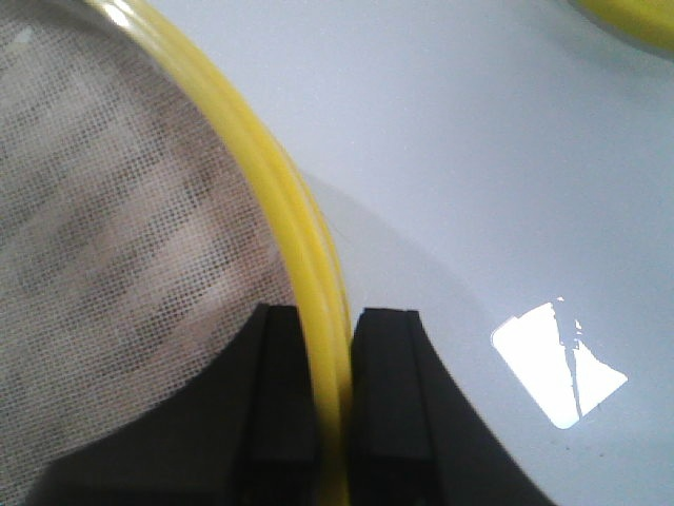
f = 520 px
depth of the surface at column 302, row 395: 8.3 cm.
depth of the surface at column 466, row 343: 23.3 cm.
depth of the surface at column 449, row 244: 23.8 cm.
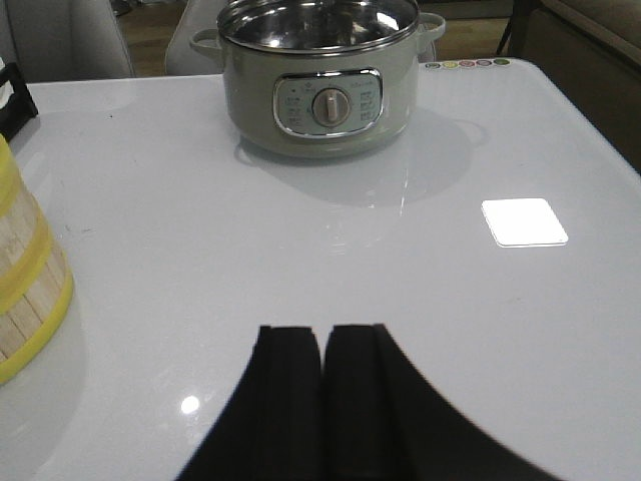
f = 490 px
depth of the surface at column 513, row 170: 57.2 cm.
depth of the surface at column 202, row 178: 58.4 cm.
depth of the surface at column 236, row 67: 54.5 cm.
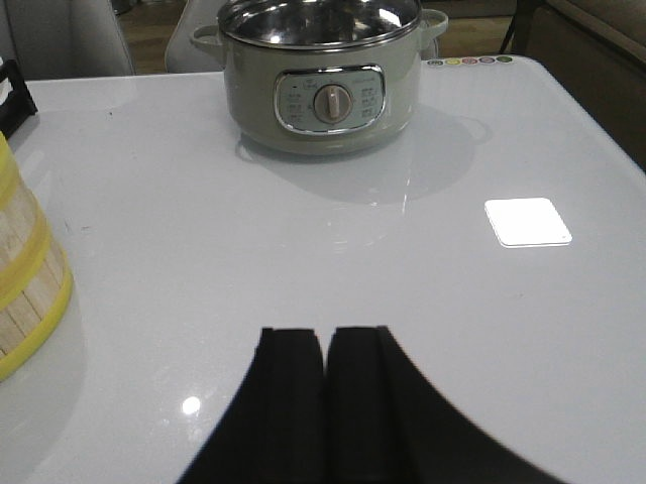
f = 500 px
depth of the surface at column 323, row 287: 43.4 cm.
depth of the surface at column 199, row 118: 69.2 cm.
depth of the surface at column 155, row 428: 34.7 cm.
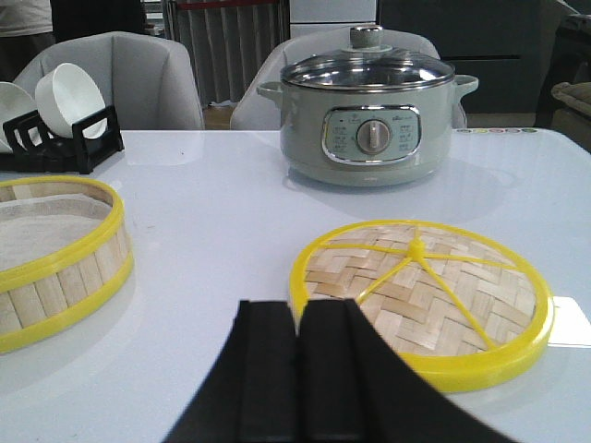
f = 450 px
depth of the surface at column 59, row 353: 36.2 cm.
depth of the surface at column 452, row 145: 76.1 cm.
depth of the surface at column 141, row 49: 99.3 cm.
